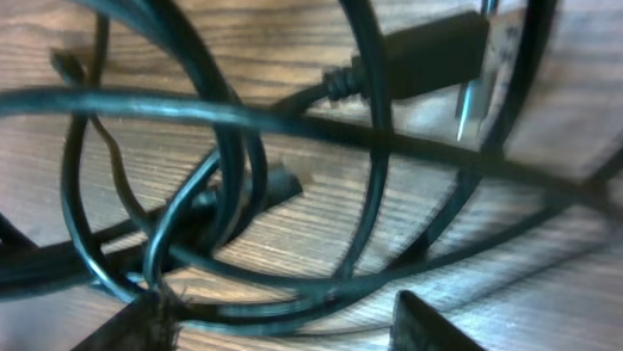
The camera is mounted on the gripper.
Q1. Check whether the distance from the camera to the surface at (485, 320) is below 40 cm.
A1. Yes.

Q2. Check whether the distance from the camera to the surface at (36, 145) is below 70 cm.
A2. Yes.

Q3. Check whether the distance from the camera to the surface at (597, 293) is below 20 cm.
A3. Yes.

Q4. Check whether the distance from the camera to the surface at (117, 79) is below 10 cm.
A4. No.

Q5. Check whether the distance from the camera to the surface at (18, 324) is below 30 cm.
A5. No.

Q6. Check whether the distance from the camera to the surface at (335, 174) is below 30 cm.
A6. Yes.

